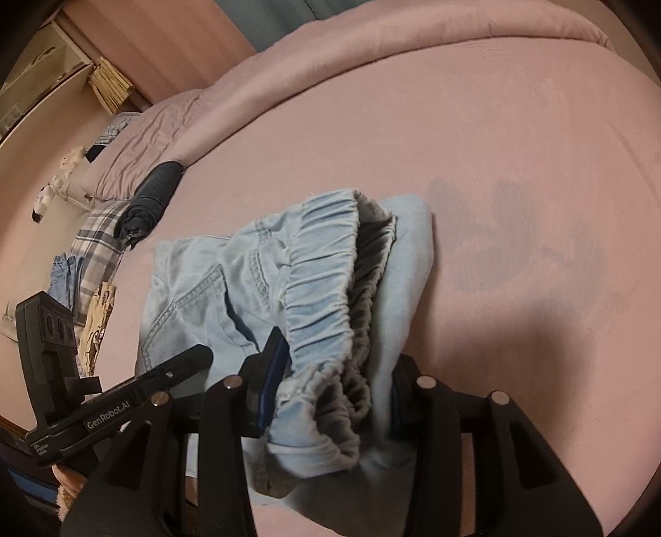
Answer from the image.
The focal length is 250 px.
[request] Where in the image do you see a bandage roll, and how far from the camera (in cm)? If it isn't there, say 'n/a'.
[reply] n/a
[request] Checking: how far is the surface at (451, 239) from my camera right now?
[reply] Around 13.8 cm.
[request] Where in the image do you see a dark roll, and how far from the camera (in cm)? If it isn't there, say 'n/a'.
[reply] (153, 198), 49.3 cm
